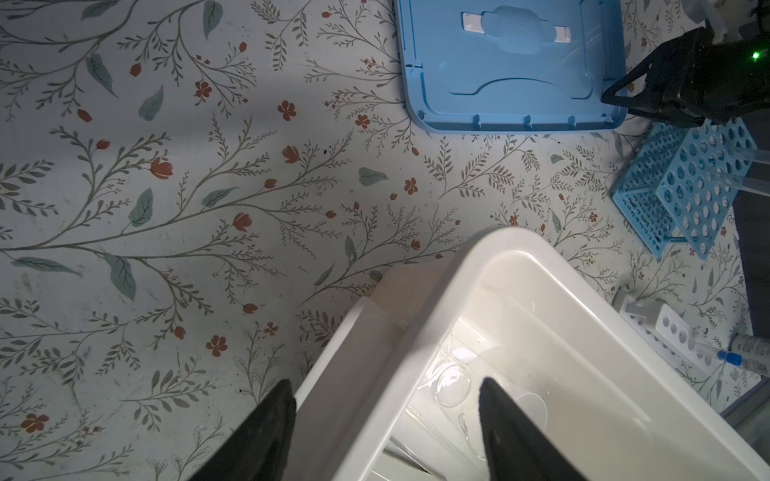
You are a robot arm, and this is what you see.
**Question:** Suppose you trimmed away the right half of the picture. Would most of the light-blue lid remain?
**Answer:** no

**Question:** Splitting the image down the middle and listing items per half, on which half's list, right or left, does the light-blue lid appear?
**Answer:** right

